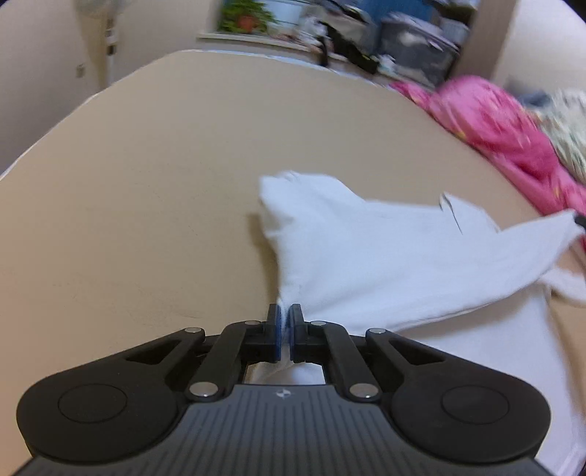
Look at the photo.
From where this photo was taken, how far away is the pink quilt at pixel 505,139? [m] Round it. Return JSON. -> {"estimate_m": 0.73}
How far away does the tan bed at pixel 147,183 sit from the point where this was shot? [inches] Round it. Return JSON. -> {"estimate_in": 10}
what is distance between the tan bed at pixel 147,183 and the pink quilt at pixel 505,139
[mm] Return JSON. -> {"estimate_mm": 1139}
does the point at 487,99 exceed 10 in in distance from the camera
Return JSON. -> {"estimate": true}
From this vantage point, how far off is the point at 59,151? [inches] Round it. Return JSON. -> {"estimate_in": 11}
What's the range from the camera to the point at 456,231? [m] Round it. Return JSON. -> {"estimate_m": 0.30}
